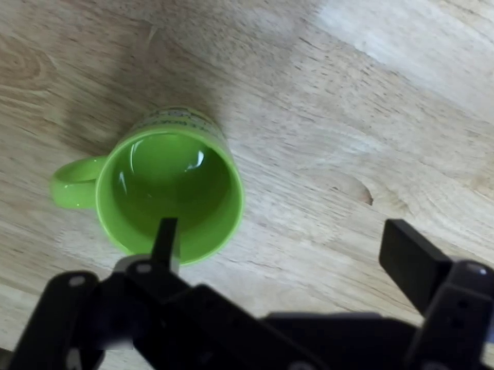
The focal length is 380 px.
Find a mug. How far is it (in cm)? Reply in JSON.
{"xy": [169, 180], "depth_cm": 30.6}
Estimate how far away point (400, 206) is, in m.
0.330
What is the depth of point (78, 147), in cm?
29.7
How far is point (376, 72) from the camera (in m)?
0.289
